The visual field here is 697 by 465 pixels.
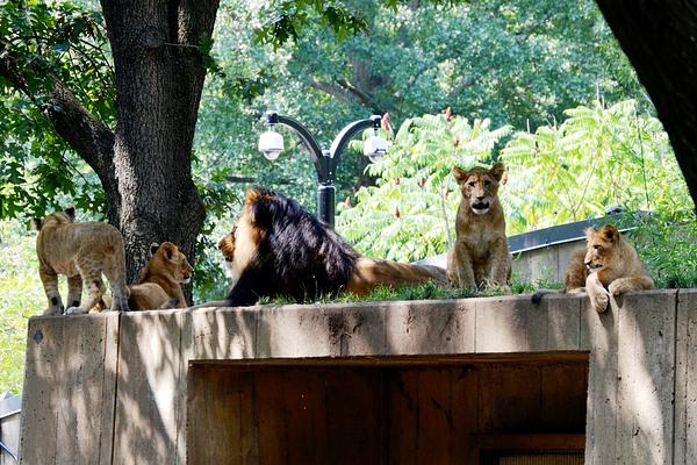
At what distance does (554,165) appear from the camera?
29895 mm

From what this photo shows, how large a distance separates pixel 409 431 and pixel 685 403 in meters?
8.34

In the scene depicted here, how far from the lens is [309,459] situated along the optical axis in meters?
18.6

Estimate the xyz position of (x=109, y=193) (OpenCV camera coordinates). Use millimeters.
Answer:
(-1888, -308, 19373)

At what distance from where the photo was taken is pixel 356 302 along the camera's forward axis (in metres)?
14.1

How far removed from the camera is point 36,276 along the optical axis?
4474 centimetres

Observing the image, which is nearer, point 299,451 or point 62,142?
point 299,451

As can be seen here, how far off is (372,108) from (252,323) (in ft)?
125

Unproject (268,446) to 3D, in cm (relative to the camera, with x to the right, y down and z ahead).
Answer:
(-57, 153, 1754)

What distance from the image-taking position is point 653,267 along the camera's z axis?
63.5 feet

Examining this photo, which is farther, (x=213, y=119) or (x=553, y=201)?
(x=213, y=119)

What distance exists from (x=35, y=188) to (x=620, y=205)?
5.77 meters

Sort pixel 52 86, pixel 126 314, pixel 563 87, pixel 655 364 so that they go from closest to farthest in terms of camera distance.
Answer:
1. pixel 655 364
2. pixel 126 314
3. pixel 52 86
4. pixel 563 87

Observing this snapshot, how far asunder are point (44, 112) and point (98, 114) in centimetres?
354

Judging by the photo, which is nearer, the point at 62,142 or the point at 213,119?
the point at 62,142

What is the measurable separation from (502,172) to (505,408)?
333 centimetres

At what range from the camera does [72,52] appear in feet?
79.2

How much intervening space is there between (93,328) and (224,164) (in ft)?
111

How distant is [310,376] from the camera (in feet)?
62.0

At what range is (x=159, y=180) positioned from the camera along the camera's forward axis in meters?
19.0

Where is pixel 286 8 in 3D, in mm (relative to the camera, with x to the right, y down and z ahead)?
(-509, -1830, 20050)

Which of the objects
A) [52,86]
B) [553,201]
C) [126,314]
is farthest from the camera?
[553,201]

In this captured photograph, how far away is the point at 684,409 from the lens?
36.5ft
